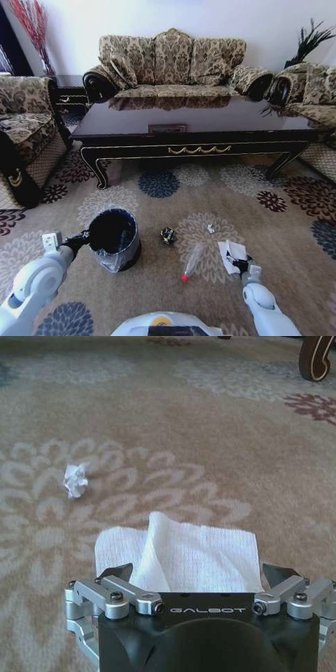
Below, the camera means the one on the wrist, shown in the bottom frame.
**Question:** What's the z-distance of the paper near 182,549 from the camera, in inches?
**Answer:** Around 11 inches.

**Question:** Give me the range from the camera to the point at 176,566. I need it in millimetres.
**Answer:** Around 255 millimetres.

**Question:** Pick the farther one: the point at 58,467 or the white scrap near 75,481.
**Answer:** The point at 58,467.

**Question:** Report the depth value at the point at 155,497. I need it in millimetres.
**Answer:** Around 344 millimetres.

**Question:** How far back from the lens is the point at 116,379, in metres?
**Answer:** Around 0.71 metres.

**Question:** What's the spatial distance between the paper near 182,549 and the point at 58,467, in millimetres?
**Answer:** Around 223 millimetres.

